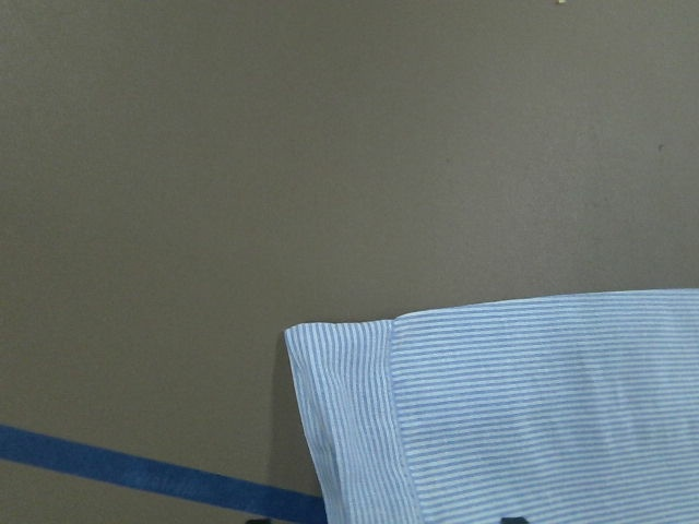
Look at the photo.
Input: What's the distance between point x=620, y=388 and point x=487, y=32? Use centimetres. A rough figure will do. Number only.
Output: 18
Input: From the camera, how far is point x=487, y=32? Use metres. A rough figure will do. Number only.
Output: 0.26
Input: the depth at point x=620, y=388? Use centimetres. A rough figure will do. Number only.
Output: 22
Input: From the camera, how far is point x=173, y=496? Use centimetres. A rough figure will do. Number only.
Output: 17
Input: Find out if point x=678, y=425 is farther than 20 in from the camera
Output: no
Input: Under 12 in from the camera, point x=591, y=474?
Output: yes
